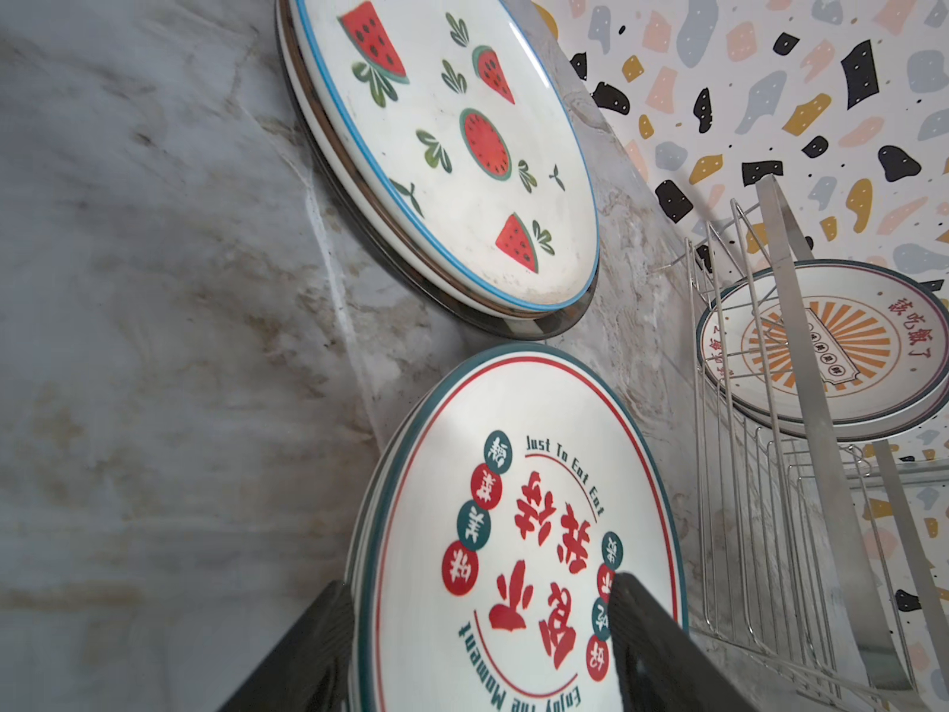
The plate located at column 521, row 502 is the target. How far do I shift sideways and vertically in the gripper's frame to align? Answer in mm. right: 18, down: 40
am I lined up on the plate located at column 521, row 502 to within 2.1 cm nope
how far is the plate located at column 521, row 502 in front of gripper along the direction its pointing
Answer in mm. 70
